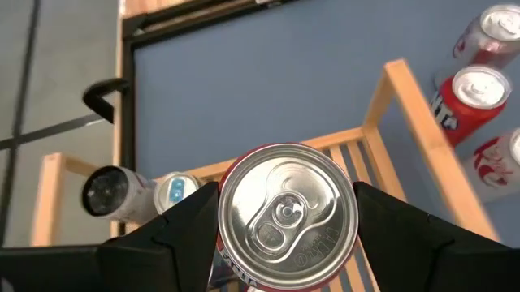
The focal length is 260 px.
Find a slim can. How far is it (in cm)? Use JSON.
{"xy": [118, 191], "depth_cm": 27.0}
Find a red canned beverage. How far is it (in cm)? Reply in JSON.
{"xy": [468, 101], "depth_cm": 29.8}
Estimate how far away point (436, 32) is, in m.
0.501
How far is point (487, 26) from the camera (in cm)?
32.6
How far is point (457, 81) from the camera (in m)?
0.313
